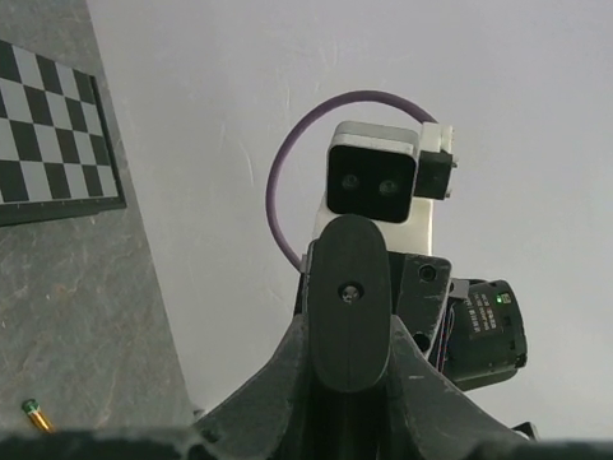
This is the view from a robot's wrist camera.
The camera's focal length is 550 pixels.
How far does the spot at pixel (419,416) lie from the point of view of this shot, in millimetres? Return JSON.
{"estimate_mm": 77}
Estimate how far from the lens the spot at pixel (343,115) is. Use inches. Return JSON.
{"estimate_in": 32.7}
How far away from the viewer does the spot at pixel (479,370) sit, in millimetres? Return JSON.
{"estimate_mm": 309}
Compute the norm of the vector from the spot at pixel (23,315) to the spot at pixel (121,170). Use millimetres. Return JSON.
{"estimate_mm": 327}
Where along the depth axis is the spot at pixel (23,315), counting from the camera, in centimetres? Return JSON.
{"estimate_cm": 51.4}
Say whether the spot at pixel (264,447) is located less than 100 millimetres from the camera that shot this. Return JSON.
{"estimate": true}
